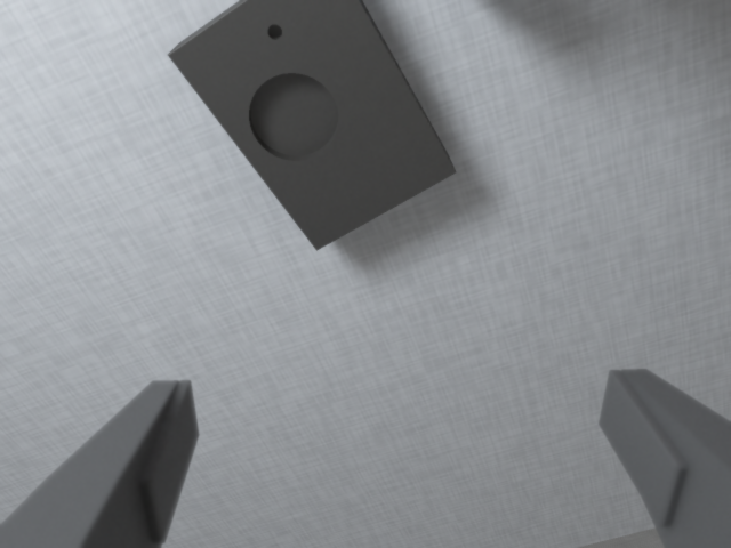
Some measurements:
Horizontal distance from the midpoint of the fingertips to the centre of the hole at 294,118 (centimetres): 3.4
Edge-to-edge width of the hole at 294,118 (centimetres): 4.5
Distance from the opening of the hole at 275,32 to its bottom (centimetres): 0.5
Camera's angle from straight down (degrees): 32
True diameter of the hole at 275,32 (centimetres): 0.7
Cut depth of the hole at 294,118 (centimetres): 0.7
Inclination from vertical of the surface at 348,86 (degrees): 90
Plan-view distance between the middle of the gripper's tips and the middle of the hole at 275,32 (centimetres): 5.3
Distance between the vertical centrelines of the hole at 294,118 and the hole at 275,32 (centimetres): 4.2
